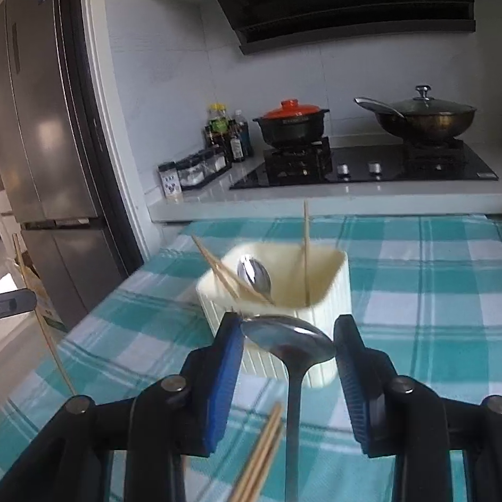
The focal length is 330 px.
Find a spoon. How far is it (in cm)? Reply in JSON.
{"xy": [253, 271], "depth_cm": 44.7}
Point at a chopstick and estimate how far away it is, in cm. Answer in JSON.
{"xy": [249, 472], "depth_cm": 26.6}
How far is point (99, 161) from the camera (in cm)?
84.7
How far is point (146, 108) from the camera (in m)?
0.927
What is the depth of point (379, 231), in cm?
68.1
